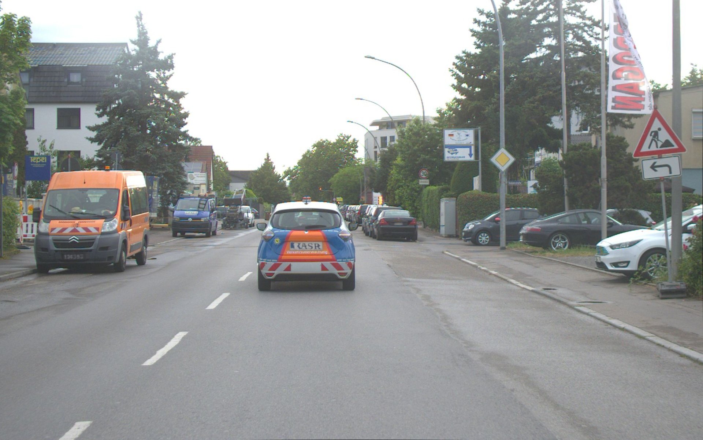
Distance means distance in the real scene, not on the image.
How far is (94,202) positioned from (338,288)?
11.7m

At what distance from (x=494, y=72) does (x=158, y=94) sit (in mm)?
22184

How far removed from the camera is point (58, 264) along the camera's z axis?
29.6 m

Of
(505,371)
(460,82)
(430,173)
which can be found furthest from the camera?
(430,173)

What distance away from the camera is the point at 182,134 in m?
73.6

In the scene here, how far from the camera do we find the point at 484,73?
60405mm

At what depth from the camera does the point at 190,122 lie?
74317 mm

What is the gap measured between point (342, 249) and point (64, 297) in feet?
17.1

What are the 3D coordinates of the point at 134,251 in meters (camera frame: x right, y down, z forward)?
(-5.10, 0.85, 29.77)

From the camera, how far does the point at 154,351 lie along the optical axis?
13313 mm

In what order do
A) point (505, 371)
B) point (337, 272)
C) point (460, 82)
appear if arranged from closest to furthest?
point (505, 371), point (337, 272), point (460, 82)

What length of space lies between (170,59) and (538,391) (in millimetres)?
65778

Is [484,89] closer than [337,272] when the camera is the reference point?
No

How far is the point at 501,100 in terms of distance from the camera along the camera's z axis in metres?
59.8

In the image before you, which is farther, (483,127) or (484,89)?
(484,89)

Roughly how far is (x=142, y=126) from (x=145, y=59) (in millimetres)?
4157

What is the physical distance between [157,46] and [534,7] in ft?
92.6

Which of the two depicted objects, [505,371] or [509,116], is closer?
[505,371]

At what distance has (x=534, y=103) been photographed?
53.4m

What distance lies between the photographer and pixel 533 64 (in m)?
60.3

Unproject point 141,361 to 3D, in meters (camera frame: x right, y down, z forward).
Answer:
(-2.03, 1.42, 12.28)

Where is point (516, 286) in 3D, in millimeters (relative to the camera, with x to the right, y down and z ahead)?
(3088, 1309, 23216)

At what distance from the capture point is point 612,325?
630 inches
